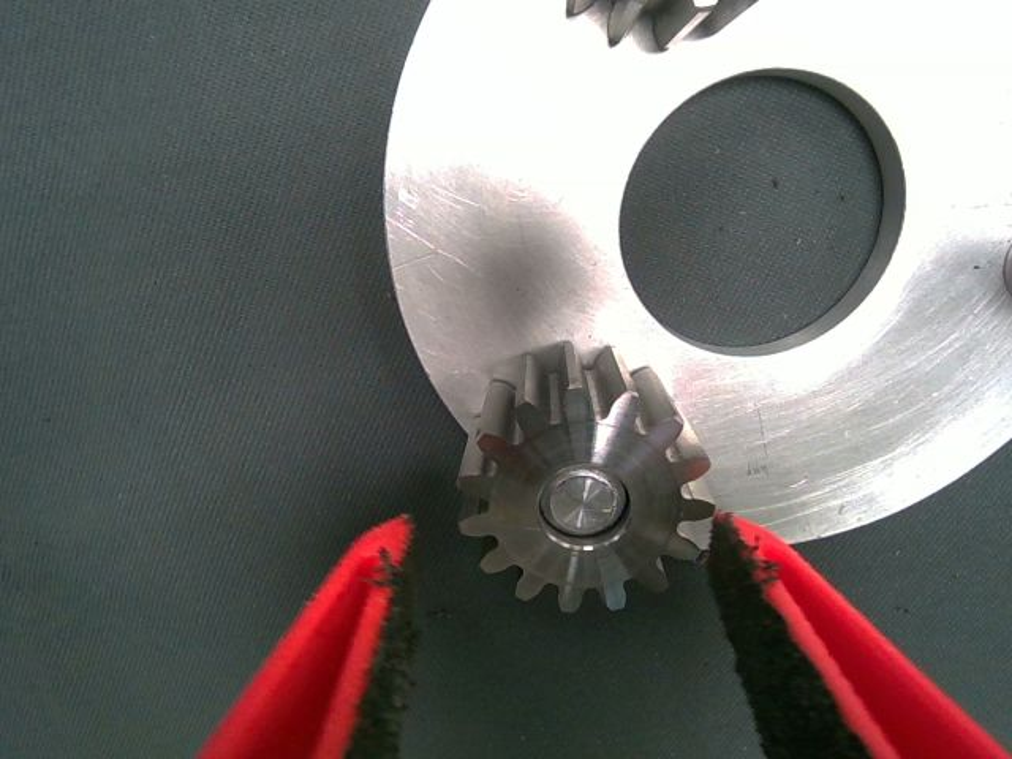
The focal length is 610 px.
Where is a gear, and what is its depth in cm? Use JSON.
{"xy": [581, 465], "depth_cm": 9.7}
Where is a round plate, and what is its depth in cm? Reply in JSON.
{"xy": [830, 426], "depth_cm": 11.9}
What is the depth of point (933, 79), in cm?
10.0
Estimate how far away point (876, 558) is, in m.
0.136
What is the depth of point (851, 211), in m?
0.112
